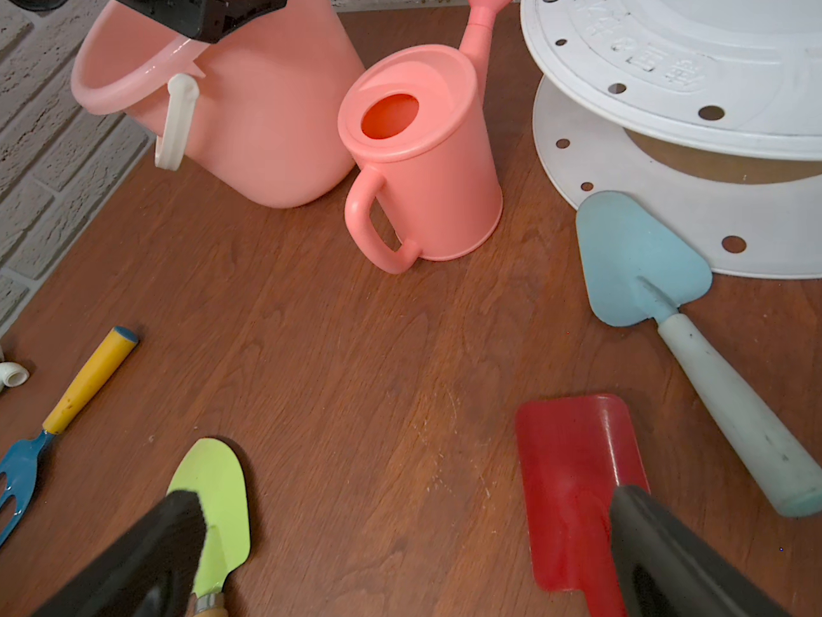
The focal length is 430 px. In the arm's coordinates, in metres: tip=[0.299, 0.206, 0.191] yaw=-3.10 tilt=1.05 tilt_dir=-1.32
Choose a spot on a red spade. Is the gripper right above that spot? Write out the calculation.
Red spade: pixel (568, 475)
Going straight down, the gripper lands at: (520, 539)
Gap right in the image ~ 0.031 m
Gap up in the image ~ 0.029 m
Image right, in the arm's axes = (cos(yaw), sin(yaw)) = (cos(-3.10), sin(-3.10)) = (-0.999, -0.042)
Image up, in the arm's axes = (-sin(yaw), cos(yaw)) = (0.042, -0.999)
Move = gap right * image right + gap up * image up = 0.031 * (-0.999, -0.042) + 0.029 * (0.042, -0.999) = (-0.030, -0.030) m
Goal = tip + move = (0.299, 0.206) + (-0.030, -0.030) = (0.269, 0.176) m
Distance to move = sqrt((-0.030)**2 + (-0.030)**2) = 0.042 m
Lined up (within 0.02 m)? 0.042 >= 0.02, so no
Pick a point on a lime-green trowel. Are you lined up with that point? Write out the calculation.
Lime-green trowel: pixel (216, 504)
Going straight down, the gripper lands at: (520, 539)
Gap right in the image ~ -0.213 m
Gap up in the image ~ 0.020 m
Image right, in the arm's axes = (cos(yaw), sin(yaw)) = (cos(-3.10), sin(-3.10)) = (-0.999, -0.042)
Image up, in the arm's axes = (-sin(yaw), cos(yaw)) = (0.042, -0.999)
Move = gap right * image right + gap up * image up = -0.213 * (-0.999, -0.042) + 0.020 * (0.042, -0.999) = (0.214, -0.011) m
Goal = tip + move = (0.299, 0.206) + (0.214, -0.011) = (0.513, 0.195) m
Distance to move = sqrt(0.214**2 + (-0.011)**2) = 0.214 m
Lined up (within 0.02 m)? 0.214 >= 0.02, so no
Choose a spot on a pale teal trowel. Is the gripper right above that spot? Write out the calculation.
Pale teal trowel: pixel (638, 265)
Going straight down, the gripper lands at: (520, 539)
Gap right in the image ~ 0.096 m
Gap up in the image ~ 0.145 m
Image right, in the arm's axes = (cos(yaw), sin(yaw)) = (cos(-3.10), sin(-3.10)) = (-0.999, -0.042)
Image up, in the arm's axes = (-sin(yaw), cos(yaw)) = (0.042, -0.999)
Move = gap right * image right + gap up * image up = 0.096 * (-0.999, -0.042) + 0.145 * (0.042, -0.999) = (-0.090, -0.149) m
Goal = tip + move = (0.299, 0.206) + (-0.090, -0.149) = (0.209, 0.057) m
Distance to move = sqrt((-0.090)**2 + (-0.149)**2) = 0.174 m
Lined up (within 0.02 m)? 0.174 >= 0.02, so no
